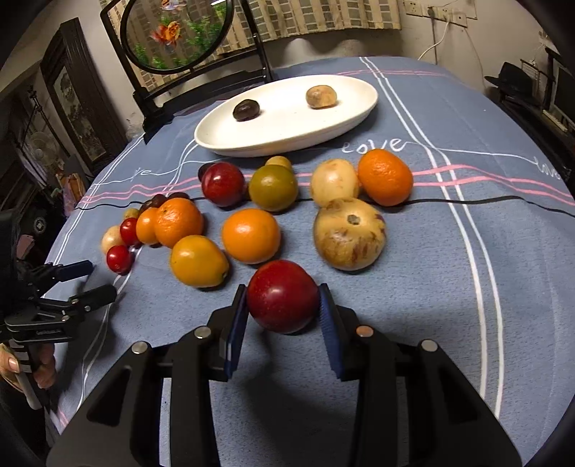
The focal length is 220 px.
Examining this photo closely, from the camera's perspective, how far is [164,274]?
0.174 meters

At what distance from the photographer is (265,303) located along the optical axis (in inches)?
3.91

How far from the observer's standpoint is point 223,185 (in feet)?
0.584

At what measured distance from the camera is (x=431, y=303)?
10.3 centimetres

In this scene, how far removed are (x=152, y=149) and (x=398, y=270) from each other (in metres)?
0.484

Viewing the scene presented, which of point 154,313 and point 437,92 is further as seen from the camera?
point 437,92

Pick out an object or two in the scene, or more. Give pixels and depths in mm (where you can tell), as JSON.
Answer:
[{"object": "white oval plate", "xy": [287, 132]}, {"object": "dark fruit", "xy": [246, 110], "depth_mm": 295}, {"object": "dark red plum", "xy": [282, 296], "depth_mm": 98}, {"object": "tan fruit", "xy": [321, 96], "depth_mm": 257}, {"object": "black stand", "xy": [258, 50], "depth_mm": 340}]

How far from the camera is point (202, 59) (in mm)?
356

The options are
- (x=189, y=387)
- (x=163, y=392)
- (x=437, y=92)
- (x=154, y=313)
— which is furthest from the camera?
(x=437, y=92)

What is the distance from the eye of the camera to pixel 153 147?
396mm

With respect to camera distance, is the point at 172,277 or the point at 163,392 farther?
the point at 172,277

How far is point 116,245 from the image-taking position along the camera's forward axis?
19.7 cm

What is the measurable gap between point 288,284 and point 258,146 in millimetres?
143

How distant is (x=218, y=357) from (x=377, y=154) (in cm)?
15.2

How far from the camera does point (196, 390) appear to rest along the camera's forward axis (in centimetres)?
4.6

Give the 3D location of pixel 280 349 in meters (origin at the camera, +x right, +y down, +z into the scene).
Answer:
(-0.002, 0.065, 0.113)

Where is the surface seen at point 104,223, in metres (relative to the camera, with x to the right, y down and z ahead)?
(-0.290, -0.018, 0.268)

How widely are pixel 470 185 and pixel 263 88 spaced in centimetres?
36.2
